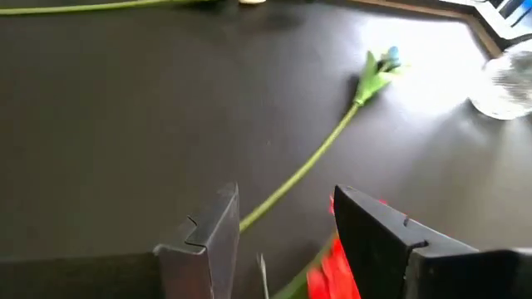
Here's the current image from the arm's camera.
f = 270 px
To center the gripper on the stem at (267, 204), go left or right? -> With the gripper as reference, the stem at (267, 204) sits to the left.
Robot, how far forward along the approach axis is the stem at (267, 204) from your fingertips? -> In the pointing direction, the distance still to close between the jaws and the stem at (267, 204) is 9.3 centimetres.
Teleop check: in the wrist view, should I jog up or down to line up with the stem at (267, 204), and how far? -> In the eye-in-hand camera, the up/down gap between the gripper's aim and the stem at (267, 204) is 6.2 centimetres down.
